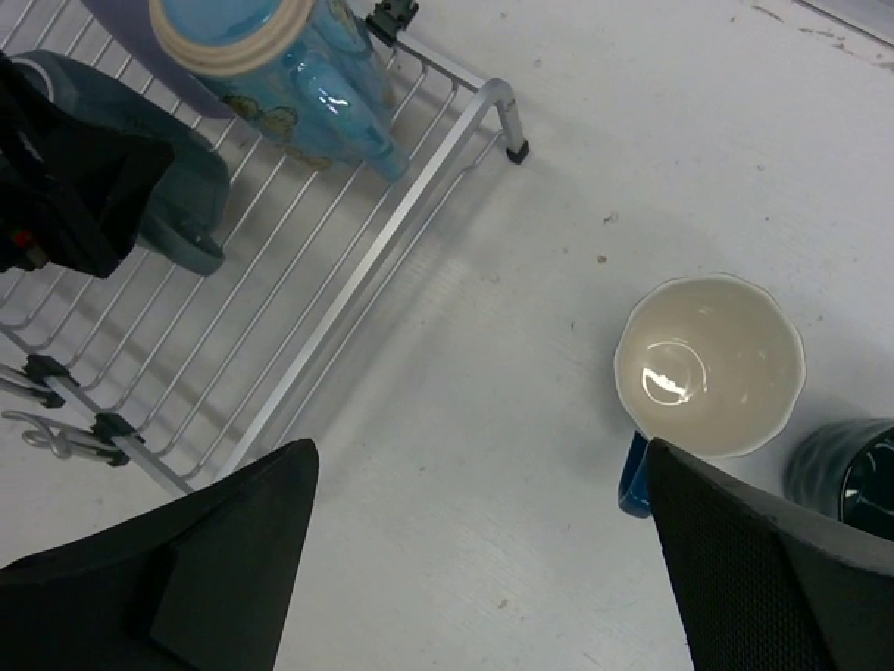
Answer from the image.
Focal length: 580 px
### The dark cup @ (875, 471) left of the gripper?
no

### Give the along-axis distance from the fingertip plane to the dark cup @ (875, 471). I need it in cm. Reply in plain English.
Approx. 8cm.

